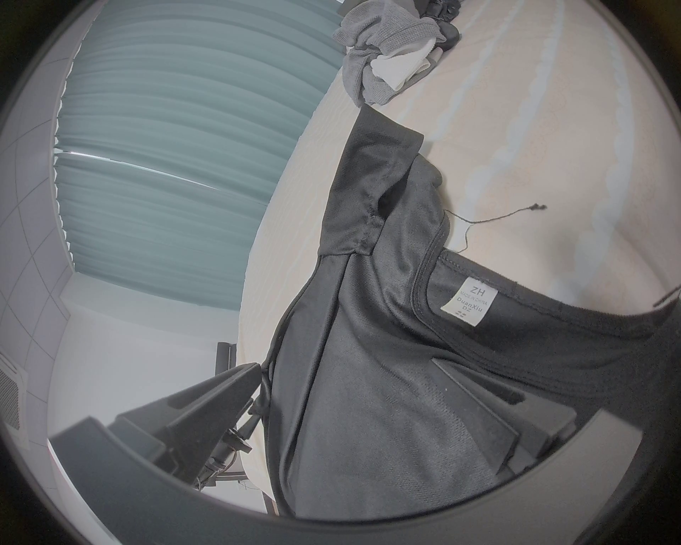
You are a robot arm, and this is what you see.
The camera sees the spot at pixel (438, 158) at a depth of 127 mm.
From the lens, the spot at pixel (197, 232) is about 1423 mm away.
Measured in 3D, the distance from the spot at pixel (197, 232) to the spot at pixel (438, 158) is 1936 mm.
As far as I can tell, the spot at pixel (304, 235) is 348 mm from the camera.
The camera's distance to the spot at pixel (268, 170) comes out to 1261 mm.
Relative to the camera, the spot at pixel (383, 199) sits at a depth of 157 mm.
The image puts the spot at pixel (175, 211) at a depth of 1220 mm.
